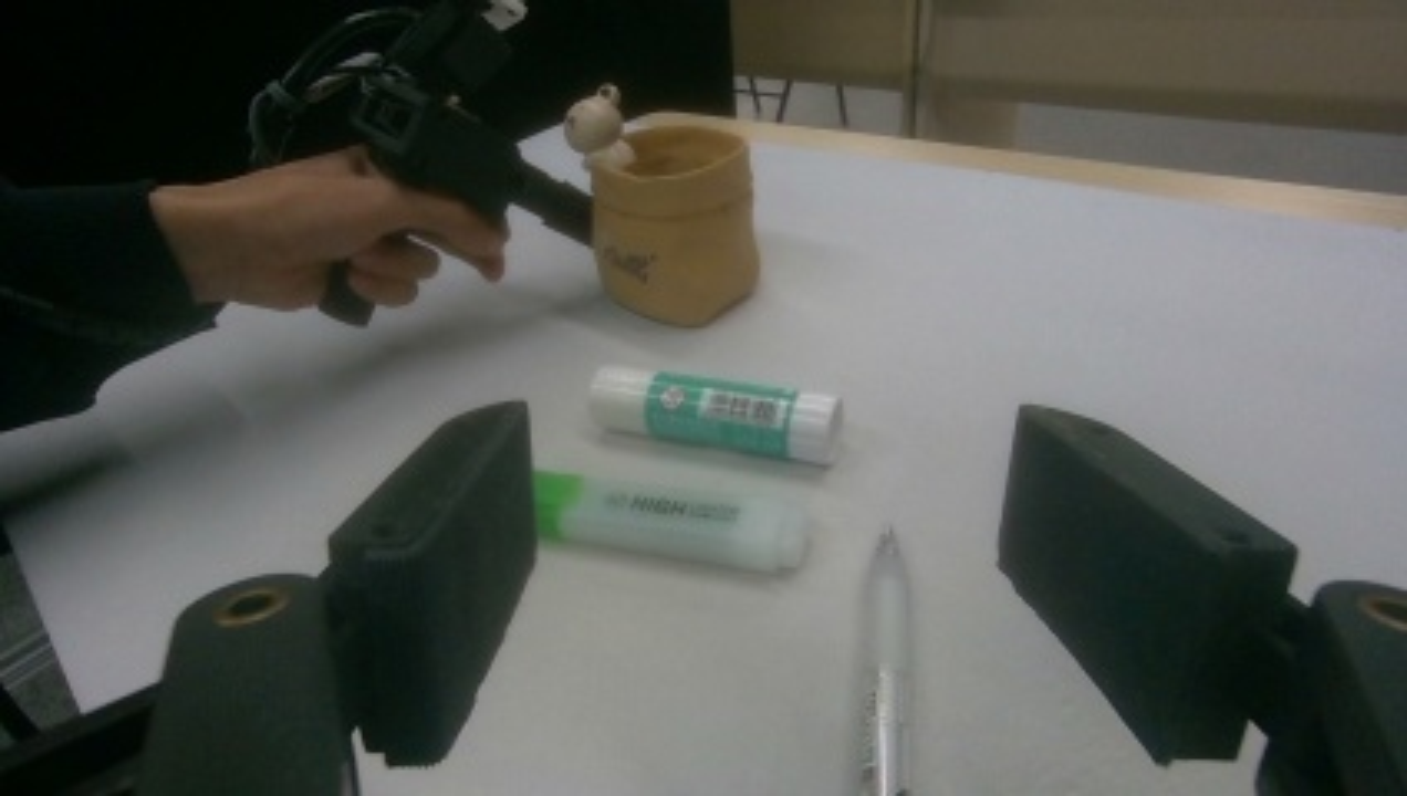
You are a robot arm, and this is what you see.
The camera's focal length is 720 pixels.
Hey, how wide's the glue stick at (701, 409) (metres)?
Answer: about 0.025 m
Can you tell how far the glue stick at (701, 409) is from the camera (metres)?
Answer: about 0.267 m
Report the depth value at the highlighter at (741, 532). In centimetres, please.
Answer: about 22.5 cm
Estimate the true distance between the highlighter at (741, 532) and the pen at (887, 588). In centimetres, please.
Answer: about 4.7 cm
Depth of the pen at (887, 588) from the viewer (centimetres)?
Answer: about 20.8 cm
